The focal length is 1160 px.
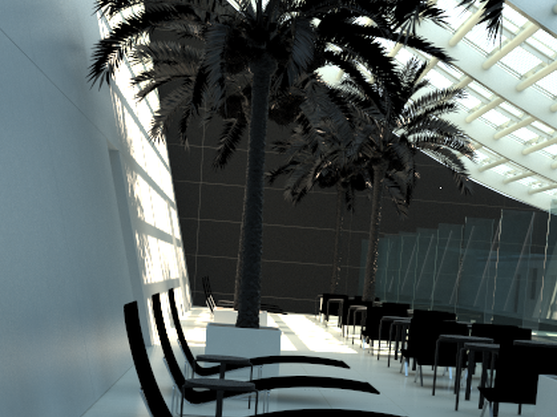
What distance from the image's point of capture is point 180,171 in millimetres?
40658

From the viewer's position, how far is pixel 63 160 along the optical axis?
1239 cm

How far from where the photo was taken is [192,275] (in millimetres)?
40478

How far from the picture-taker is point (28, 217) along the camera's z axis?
9557 mm

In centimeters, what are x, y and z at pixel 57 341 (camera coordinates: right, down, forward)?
(-187, 113, 985)

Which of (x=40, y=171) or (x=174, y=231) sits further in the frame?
(x=174, y=231)

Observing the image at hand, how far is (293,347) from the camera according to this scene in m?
22.2

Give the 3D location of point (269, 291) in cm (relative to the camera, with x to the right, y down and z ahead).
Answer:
(-33, 289, 4055)

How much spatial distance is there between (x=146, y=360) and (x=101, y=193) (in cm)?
780

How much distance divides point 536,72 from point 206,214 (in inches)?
644

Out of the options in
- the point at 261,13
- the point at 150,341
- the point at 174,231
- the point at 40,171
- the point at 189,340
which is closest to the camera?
the point at 40,171

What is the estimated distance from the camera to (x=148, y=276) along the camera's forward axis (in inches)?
850

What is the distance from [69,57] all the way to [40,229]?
16.9 feet

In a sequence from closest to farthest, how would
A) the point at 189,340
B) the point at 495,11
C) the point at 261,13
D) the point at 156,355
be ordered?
1. the point at 495,11
2. the point at 261,13
3. the point at 156,355
4. the point at 189,340

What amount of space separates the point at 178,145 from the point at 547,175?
1291cm

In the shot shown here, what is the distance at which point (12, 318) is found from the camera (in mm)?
8103

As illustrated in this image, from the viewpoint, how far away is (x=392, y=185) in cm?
3735

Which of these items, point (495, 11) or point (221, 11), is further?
point (221, 11)

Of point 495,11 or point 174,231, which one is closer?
point 495,11

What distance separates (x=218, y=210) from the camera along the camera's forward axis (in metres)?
40.6

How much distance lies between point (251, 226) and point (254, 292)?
2.93 feet

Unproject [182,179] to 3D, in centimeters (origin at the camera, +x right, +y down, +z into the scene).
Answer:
(-326, -90, 4064)

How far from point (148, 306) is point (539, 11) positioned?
9.05m
